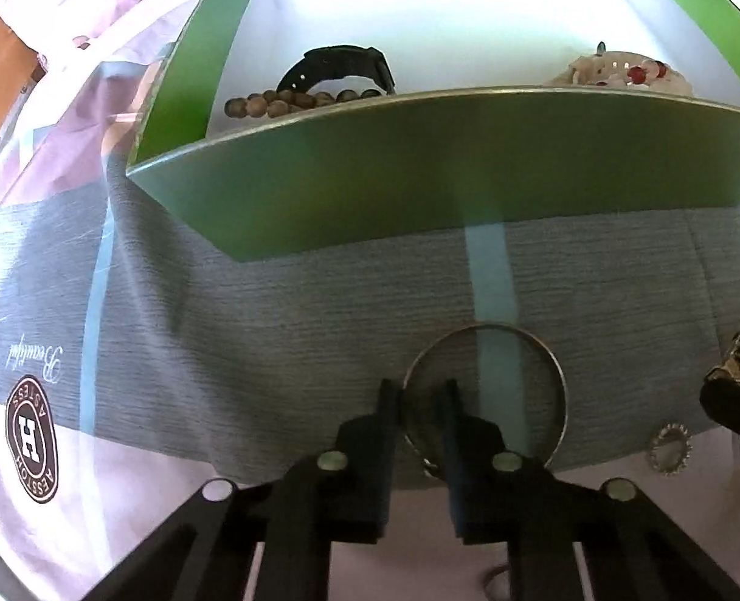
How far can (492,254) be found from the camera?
0.441ft

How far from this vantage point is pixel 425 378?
127mm

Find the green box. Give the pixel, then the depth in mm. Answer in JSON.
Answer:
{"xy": [477, 201], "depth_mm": 120}

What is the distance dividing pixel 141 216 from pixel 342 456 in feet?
0.50

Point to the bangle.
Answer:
[485,389]

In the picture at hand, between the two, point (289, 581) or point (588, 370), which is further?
point (588, 370)

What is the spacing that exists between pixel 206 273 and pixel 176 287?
0.01 meters

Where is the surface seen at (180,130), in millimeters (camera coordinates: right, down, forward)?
(-67, -57, 108)

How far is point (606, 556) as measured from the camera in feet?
0.16

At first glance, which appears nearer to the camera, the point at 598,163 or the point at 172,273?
the point at 598,163

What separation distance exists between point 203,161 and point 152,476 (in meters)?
0.13

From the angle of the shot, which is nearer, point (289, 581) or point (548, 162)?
point (289, 581)

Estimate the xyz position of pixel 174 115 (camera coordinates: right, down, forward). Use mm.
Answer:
(-68, -61, 103)

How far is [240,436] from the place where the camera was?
0.13m

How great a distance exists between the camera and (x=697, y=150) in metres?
0.08

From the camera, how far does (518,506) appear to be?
0.06m

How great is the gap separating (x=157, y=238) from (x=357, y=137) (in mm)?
123

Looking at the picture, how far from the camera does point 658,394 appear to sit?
10.8 centimetres

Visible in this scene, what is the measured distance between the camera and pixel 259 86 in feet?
0.57
